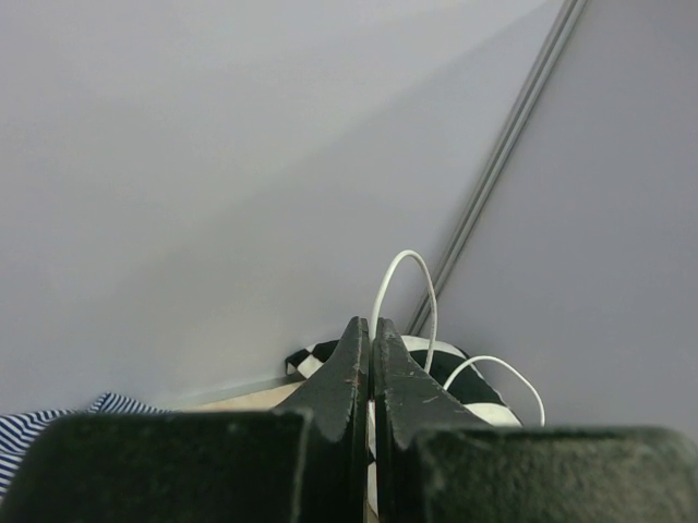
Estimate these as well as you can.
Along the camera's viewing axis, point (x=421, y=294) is 118.0 cm out.
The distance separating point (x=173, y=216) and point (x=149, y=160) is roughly 9.4 cm.
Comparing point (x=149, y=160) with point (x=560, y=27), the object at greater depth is point (x=560, y=27).
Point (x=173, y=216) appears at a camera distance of 69.8 cm.
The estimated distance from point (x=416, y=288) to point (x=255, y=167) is 56.6 cm.
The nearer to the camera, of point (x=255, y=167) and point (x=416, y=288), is point (x=255, y=167).
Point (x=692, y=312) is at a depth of 75.1 cm.
